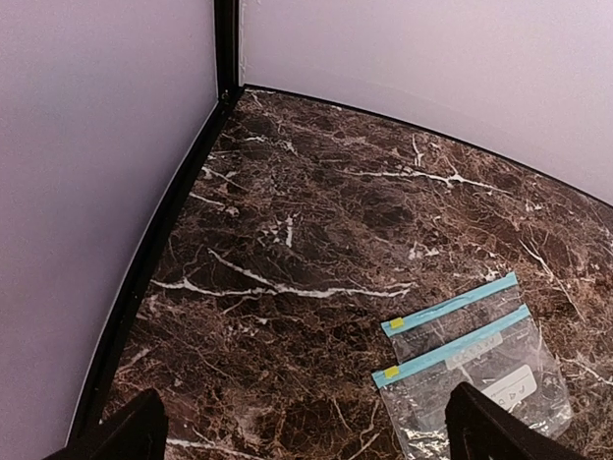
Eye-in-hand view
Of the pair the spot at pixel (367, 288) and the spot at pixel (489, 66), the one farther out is the spot at pixel (489, 66).
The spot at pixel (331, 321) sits 33.6 centimeters from the camera.
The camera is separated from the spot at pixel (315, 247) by 37.9 centimeters.
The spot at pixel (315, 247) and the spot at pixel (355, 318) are 9.2 centimeters apart.
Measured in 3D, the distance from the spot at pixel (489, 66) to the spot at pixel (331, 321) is 43.2 centimeters.
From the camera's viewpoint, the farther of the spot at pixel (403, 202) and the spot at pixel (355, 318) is the spot at pixel (403, 202).
